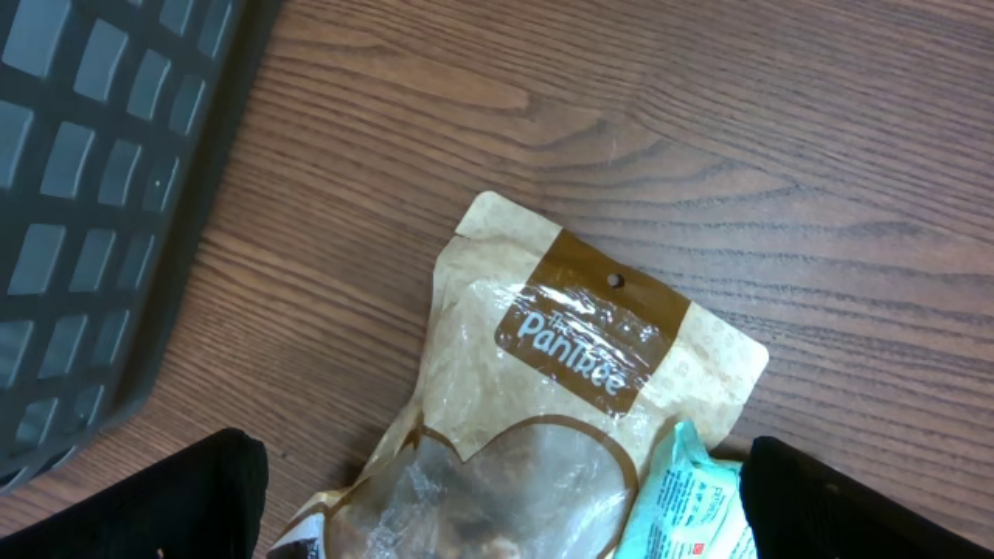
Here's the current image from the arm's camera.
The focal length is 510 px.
Say whether the brown Panitee snack bag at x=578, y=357 is left of the gripper.
=> no
Teleop check — nudging the hand 5cm forward, would it still be short of the brown Panitee snack bag?
=> yes
